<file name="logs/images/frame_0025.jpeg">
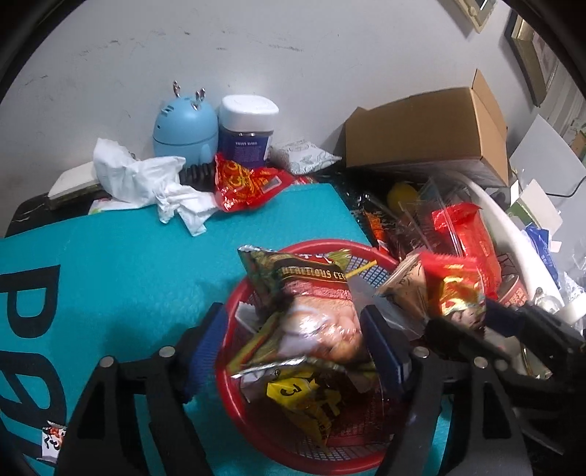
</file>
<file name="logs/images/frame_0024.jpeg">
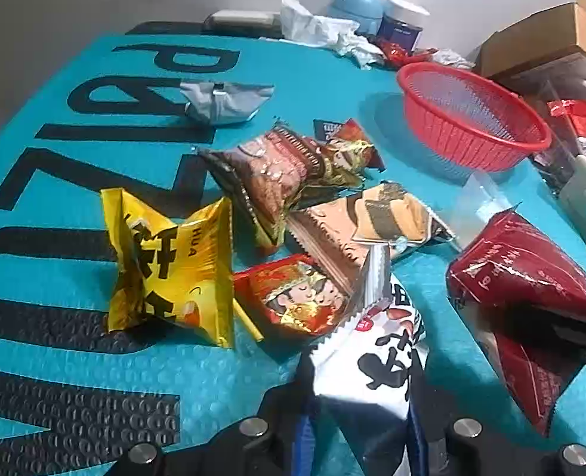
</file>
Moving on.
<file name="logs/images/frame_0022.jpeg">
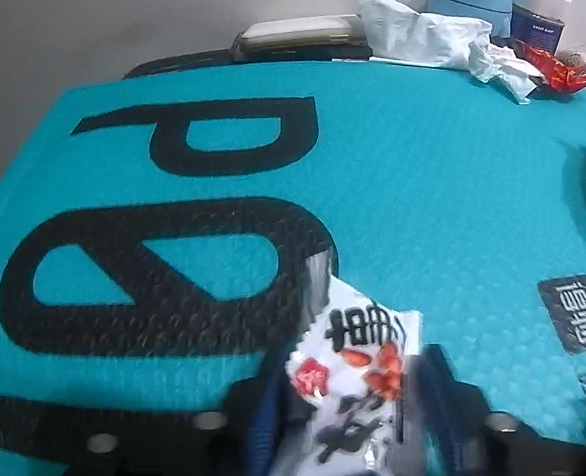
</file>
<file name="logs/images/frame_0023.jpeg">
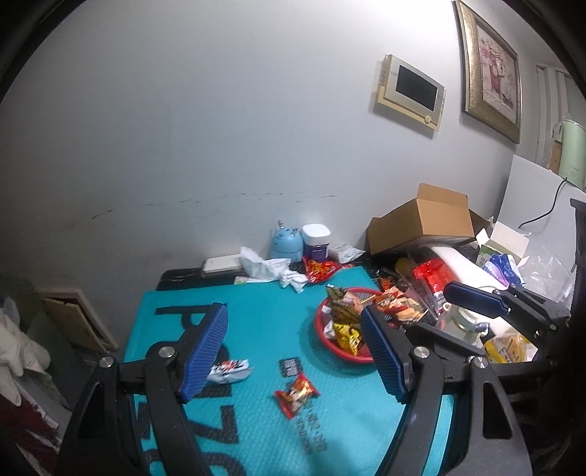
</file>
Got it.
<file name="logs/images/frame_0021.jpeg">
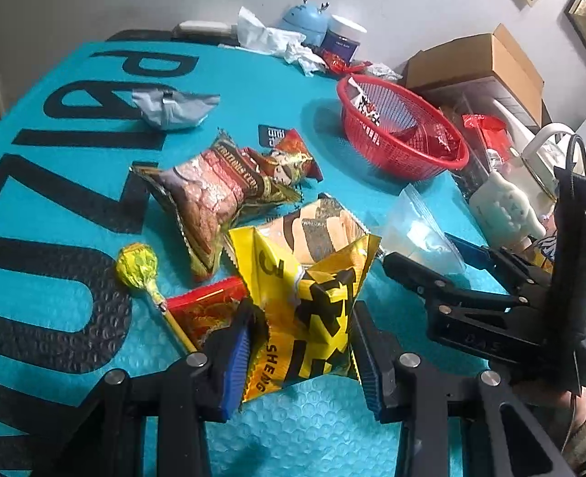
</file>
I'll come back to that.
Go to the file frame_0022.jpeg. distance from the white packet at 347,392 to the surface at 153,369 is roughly 7cm
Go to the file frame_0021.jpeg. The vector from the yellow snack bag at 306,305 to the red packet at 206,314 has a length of 8cm.
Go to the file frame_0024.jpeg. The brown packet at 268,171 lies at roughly 21cm from the camera.
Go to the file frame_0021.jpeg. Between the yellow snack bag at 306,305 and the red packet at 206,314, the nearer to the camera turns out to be the yellow snack bag.
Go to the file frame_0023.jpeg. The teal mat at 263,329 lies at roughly 43cm from the camera.
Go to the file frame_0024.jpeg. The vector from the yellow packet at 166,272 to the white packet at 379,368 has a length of 10cm.
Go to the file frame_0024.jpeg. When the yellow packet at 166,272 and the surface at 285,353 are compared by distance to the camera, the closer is the yellow packet at 166,272.
